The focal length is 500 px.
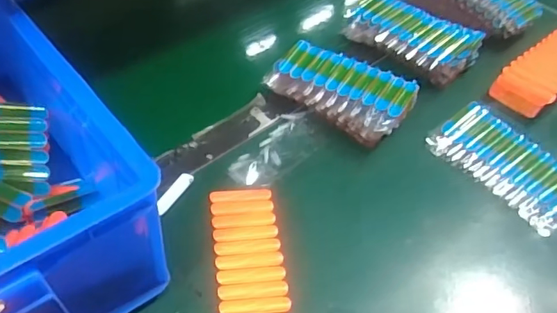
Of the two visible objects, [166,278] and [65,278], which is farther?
[166,278]

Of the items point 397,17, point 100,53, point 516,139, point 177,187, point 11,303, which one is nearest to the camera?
point 11,303

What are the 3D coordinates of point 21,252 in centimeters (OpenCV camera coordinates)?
(-15.9, 5.9, 29.8)

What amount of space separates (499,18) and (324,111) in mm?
293

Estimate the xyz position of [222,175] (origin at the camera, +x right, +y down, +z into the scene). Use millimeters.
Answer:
(-61, 21, 533)

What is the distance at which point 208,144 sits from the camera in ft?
1.875

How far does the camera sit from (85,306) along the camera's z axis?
1.244 ft

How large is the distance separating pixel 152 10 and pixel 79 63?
343 millimetres

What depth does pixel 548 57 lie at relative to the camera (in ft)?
2.319

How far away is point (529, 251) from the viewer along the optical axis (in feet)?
1.716

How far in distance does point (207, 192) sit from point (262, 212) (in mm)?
62

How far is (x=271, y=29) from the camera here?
5.703 ft

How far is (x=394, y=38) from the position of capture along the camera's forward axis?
68.5cm

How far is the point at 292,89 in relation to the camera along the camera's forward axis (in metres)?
0.597

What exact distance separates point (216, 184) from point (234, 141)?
0.069 metres

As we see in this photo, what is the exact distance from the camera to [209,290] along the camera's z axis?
1.462 ft

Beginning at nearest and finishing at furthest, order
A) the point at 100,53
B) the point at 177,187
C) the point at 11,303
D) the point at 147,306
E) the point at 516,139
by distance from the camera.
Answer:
the point at 11,303, the point at 147,306, the point at 177,187, the point at 516,139, the point at 100,53

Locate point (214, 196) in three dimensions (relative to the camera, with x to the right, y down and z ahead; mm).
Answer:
(-67, 42, 516)

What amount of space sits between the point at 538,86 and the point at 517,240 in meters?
0.239

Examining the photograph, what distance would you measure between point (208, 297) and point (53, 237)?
0.173 m

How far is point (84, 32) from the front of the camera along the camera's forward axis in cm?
181.1

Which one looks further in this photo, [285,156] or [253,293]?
[285,156]

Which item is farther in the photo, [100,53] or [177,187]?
[100,53]
